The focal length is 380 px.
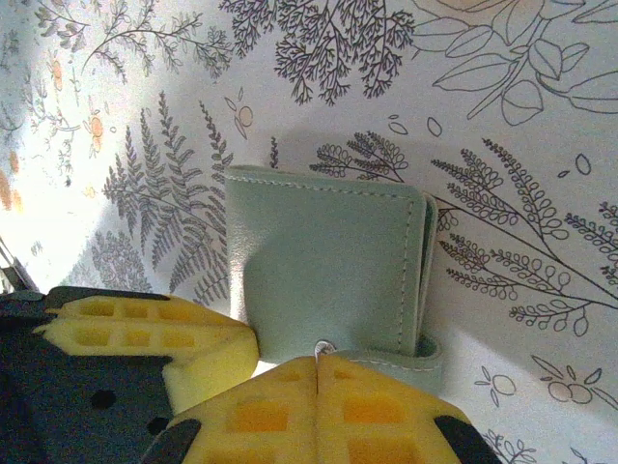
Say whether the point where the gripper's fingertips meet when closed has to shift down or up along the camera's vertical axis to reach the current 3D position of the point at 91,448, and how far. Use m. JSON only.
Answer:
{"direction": "down", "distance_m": 0.021}

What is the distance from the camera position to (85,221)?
25.1cm

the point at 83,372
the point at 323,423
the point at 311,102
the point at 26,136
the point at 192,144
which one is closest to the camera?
the point at 323,423

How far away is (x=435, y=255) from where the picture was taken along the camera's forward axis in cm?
10.6

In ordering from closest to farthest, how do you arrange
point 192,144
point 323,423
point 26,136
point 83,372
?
point 323,423
point 83,372
point 192,144
point 26,136

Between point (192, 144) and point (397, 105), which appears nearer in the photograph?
point (397, 105)

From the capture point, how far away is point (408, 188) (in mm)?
95

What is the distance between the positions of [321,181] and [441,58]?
0.145 ft

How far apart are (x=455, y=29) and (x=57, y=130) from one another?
0.263 meters

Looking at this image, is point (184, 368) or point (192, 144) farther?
point (192, 144)

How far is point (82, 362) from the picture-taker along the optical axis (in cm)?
9.6

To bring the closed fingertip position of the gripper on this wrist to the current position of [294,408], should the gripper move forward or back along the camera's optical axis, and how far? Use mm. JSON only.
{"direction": "back", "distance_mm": 26}

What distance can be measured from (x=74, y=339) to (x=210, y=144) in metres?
0.087

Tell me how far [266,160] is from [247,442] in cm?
10.0

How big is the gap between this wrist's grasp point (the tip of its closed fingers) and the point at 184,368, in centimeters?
3.8

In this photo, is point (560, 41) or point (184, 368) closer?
point (560, 41)

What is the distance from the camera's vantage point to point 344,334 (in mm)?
113

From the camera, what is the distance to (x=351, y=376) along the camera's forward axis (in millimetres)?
79

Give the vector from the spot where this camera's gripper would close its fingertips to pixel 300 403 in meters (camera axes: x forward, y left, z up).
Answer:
(-0.025, 0.003, 0.004)

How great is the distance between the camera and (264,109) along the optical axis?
13.5 centimetres

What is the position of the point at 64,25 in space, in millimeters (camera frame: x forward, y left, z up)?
(218, 145, 121)

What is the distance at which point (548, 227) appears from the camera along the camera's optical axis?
8.7 centimetres

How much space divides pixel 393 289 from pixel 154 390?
0.070m

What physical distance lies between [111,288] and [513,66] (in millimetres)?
251

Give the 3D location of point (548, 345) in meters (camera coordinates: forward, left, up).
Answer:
(0.092, -0.058, -0.028)

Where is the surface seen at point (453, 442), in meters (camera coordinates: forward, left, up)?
(0.056, -0.021, -0.032)

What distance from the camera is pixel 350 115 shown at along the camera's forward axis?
0.374 feet
